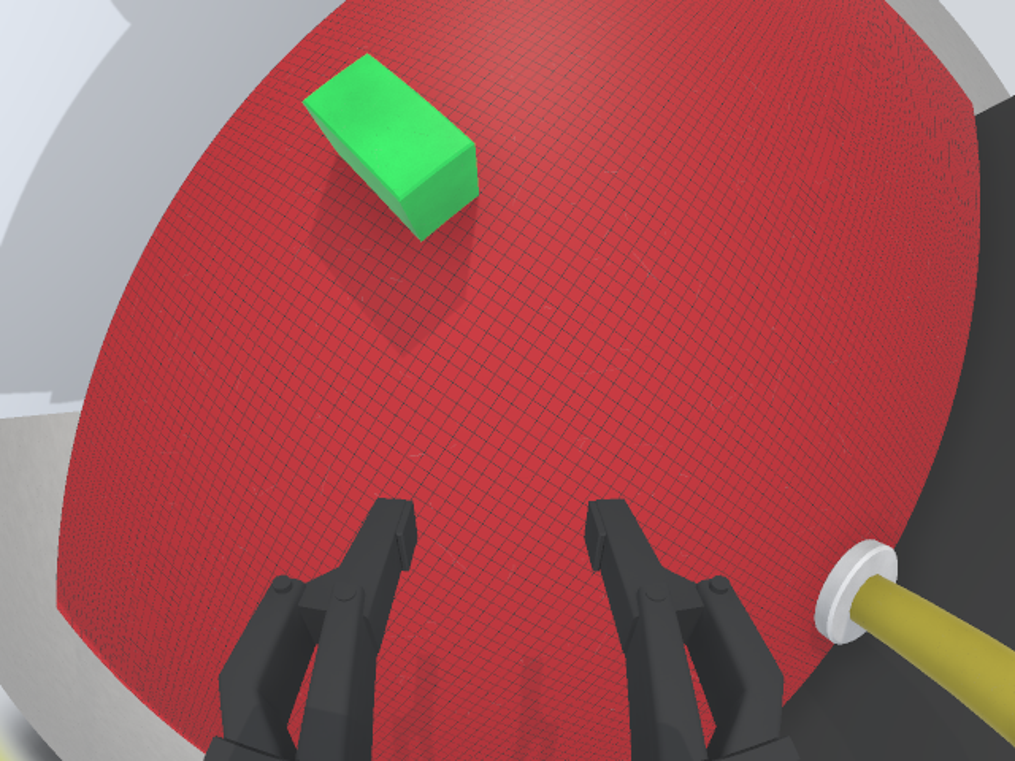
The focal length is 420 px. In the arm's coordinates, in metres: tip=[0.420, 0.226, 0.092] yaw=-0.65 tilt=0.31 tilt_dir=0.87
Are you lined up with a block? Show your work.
Block: pixel (397, 145)
Where the gripper would land: (497, 452)
Gap right in the picture ≈ -0.046 m
Gap up in the picture ≈ 0.143 m
Picture right, in the arm's axes = (cos(yaw), sin(yaw)) = (cos(-0.65), sin(-0.65)) = (0.796, -0.605)
Picture up, in the arm's axes = (-sin(yaw), cos(yaw)) = (0.605, 0.796)
Move = gap right × picture right + gap up × picture up = -0.046 × (0.796, -0.605) + 0.143 × (0.605, 0.796) = (0.050, 0.142) m
Target = tip + move = (0.420, 0.226) + (0.050, 0.142) = (0.470, 0.368) m
Length of the move = √(0.050² + 0.142²) = 0.151 m
Lined up (within 0.02 m)? 0.151 ≥ 0.02, so no
